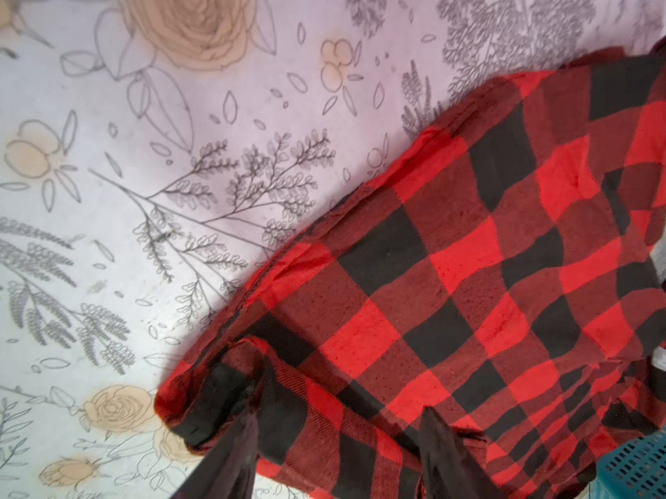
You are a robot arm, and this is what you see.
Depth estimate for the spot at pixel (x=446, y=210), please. 5.6 inches
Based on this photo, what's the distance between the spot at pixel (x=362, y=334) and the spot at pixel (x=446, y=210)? 3.2 inches
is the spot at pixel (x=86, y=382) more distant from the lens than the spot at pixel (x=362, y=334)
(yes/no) No
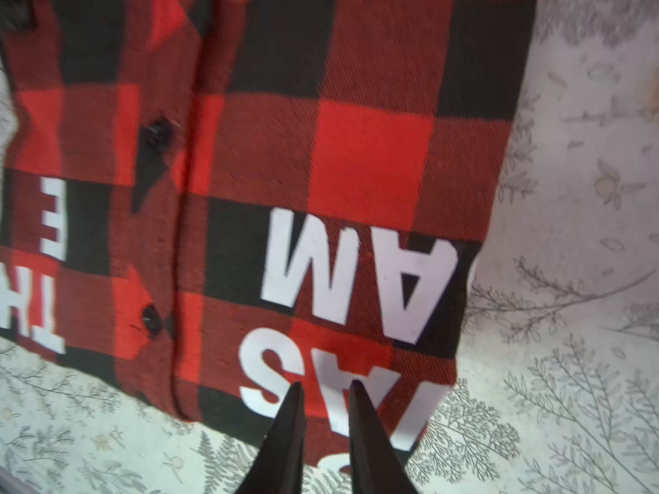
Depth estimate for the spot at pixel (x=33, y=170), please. 5.3 inches
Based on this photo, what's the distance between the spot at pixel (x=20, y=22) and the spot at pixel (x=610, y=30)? 10.5 inches
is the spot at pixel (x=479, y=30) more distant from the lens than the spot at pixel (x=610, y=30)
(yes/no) No
